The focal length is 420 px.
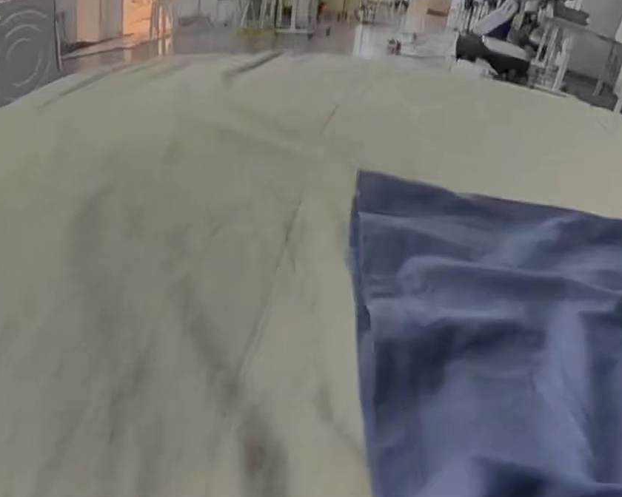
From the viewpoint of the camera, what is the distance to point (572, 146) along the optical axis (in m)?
0.437

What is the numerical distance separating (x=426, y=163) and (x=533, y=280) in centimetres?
15.6

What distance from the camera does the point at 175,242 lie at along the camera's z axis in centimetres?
24.7

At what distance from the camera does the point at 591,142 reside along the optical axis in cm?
46.9

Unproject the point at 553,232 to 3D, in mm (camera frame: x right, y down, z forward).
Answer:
(163, -17, 258)

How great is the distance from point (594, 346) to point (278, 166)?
0.248 metres

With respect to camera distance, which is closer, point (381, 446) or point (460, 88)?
point (381, 446)

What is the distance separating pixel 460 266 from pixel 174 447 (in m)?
0.170

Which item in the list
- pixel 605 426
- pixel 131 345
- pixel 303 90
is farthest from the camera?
pixel 303 90

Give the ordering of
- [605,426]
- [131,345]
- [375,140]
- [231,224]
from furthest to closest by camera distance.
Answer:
[375,140] → [231,224] → [131,345] → [605,426]

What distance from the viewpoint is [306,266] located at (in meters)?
0.226

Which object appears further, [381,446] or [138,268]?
[138,268]

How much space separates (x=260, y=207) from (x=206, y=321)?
99 mm

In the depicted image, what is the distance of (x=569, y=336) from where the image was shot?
0.184 metres

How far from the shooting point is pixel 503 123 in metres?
0.468

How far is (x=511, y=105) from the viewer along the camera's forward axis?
55.6 cm

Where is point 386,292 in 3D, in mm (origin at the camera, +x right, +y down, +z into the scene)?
(38, 22, 210)

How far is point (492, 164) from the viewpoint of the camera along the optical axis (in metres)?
0.352

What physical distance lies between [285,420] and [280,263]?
94mm

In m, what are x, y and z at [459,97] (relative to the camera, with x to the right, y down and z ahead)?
(0.185, -0.215, 0.541)

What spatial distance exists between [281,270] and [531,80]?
13.474 feet

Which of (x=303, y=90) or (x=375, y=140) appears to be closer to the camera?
(x=375, y=140)

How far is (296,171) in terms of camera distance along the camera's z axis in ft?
1.036
